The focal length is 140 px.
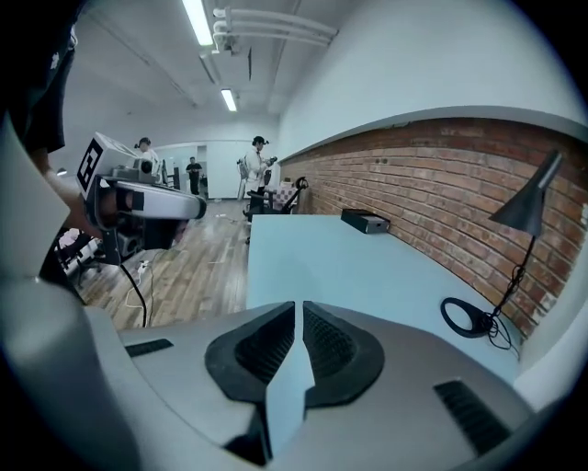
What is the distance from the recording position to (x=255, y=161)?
2265 mm

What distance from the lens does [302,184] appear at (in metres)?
1.891

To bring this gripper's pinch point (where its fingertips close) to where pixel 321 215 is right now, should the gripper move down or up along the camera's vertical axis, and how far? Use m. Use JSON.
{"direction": "up", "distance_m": 0.184}

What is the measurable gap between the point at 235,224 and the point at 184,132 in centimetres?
422.1

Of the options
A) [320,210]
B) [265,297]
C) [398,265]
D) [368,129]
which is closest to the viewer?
[265,297]

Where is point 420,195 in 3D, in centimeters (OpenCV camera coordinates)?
(64.9, -20.0, 56.7)

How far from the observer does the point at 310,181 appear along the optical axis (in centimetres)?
207.5

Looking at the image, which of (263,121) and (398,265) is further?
(263,121)

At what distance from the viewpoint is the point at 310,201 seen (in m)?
2.070

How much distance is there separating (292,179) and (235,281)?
259.0cm

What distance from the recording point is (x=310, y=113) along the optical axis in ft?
5.053

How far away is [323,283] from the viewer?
0.367 m

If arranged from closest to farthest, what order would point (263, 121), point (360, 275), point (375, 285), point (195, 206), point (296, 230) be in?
point (195, 206), point (375, 285), point (360, 275), point (296, 230), point (263, 121)

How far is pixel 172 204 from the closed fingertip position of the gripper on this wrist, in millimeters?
143

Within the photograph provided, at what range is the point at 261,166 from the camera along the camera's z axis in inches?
91.73

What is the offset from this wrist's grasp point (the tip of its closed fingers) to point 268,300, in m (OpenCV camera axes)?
(-0.058, 0.102, 0.191)

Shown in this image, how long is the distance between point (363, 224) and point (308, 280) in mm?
534

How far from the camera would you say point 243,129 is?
3.991 m

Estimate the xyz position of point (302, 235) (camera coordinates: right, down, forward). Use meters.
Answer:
(0.028, 0.007, 0.656)

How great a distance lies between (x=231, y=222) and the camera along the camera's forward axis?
2828 mm

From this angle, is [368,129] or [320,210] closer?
[368,129]

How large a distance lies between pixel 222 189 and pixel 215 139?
1838 millimetres

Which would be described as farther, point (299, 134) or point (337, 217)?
point (299, 134)

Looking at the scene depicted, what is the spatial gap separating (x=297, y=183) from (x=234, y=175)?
3.784m

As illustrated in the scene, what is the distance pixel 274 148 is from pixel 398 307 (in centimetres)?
556.2

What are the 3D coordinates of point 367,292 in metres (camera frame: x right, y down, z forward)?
(0.198, 0.163, 0.342)

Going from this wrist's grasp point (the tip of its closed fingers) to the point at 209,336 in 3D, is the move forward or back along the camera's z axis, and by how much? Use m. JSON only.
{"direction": "back", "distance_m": 0.061}
